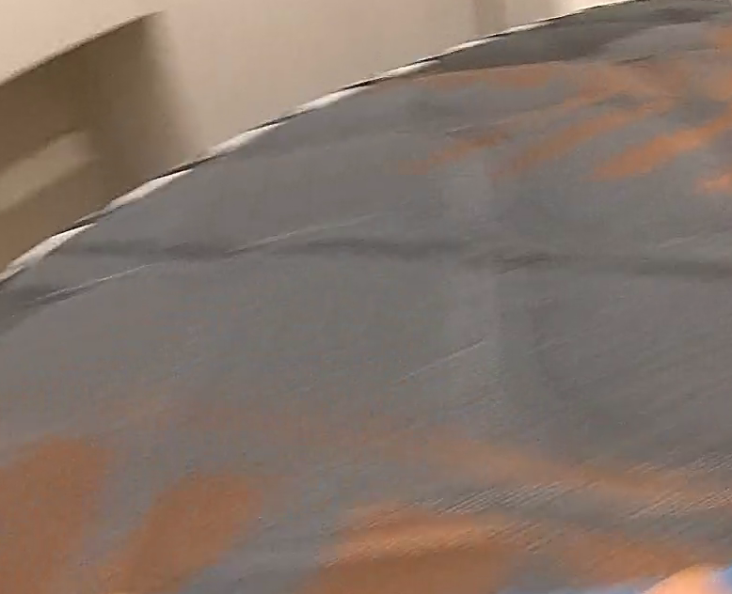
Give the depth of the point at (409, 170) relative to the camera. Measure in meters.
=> Around 0.553m.
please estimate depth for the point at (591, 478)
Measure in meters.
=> Around 0.254m.
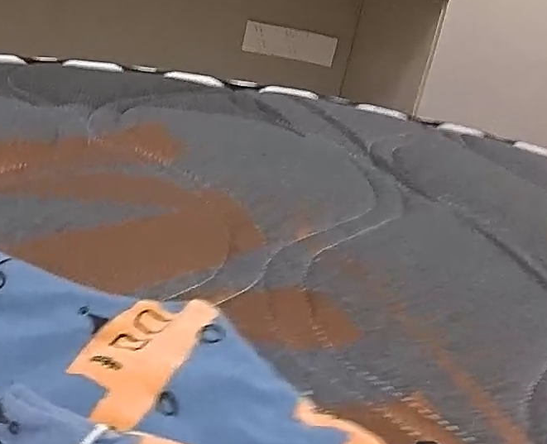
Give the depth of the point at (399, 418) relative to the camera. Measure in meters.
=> Around 0.272m.
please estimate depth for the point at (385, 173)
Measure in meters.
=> Around 0.552m.
